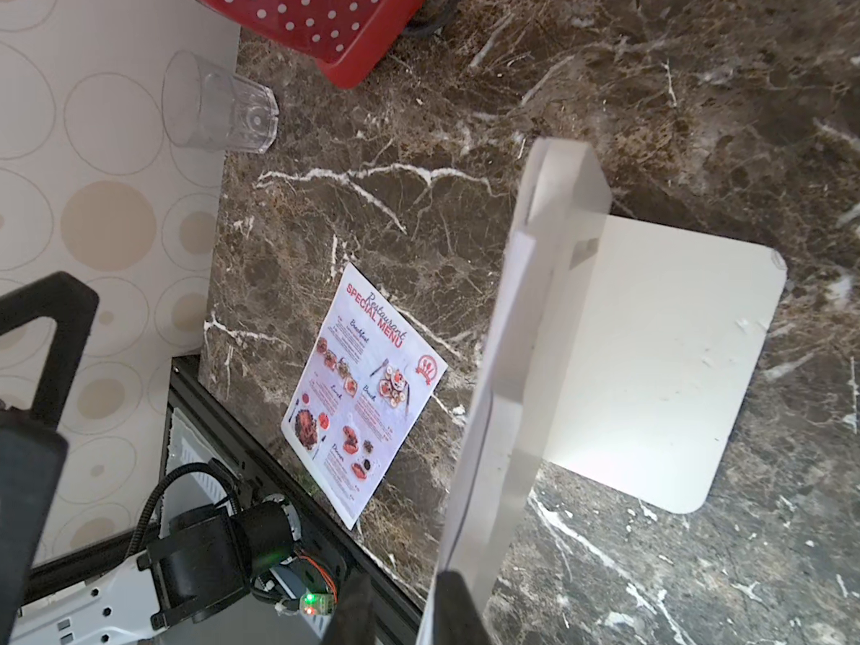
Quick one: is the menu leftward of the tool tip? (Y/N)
Y

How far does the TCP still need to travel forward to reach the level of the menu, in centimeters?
Projected onto the approach axis, the distance from the fingertips to the menu comes to 31.8 cm.

